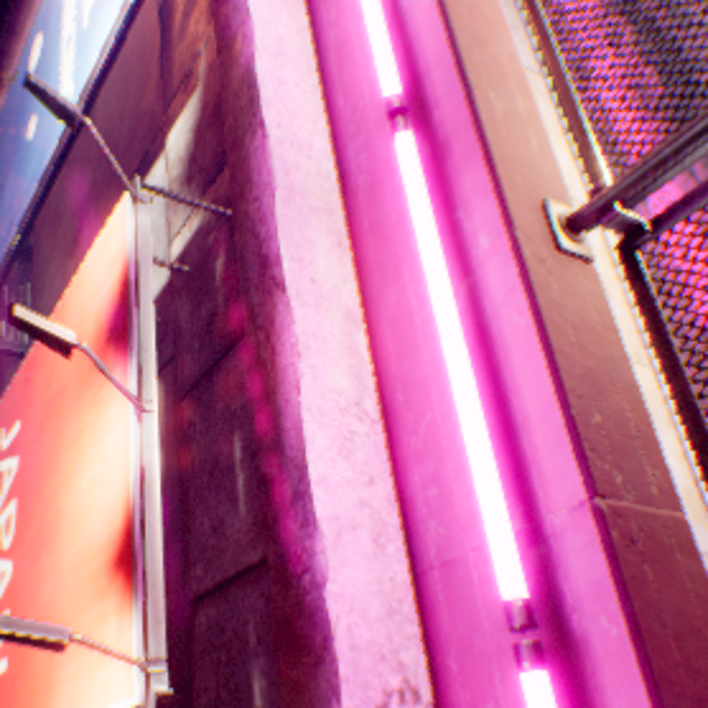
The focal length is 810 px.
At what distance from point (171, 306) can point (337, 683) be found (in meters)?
3.04

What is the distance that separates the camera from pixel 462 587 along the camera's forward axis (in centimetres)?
315

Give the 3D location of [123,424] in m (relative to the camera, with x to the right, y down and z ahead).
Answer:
(-1.07, 0.33, 3.63)

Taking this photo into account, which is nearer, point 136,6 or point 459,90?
point 459,90

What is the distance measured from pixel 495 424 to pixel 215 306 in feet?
6.41

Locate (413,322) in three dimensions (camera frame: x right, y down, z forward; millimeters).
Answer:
(238, -131, 3727)

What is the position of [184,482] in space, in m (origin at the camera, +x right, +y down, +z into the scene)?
(-0.96, 0.73, 4.44)

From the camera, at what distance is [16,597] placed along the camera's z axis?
14.7 feet

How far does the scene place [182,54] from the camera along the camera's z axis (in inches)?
232

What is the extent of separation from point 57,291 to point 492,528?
601cm

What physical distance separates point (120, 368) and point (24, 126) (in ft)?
14.6

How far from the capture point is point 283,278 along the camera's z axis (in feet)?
12.0

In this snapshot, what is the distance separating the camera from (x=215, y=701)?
145 inches

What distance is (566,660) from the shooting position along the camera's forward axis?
8.99 ft

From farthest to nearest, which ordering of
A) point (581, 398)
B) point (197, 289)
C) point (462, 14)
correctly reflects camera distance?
point (197, 289), point (462, 14), point (581, 398)

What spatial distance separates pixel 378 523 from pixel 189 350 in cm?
195

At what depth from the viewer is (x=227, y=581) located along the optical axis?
3878 millimetres

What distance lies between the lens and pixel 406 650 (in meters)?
3.01

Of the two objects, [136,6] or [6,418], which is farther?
[6,418]

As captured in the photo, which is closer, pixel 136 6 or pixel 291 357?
pixel 291 357

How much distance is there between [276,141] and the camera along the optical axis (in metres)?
4.13

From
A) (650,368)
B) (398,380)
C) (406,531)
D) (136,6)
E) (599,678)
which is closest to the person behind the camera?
(599,678)

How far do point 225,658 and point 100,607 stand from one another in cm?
66
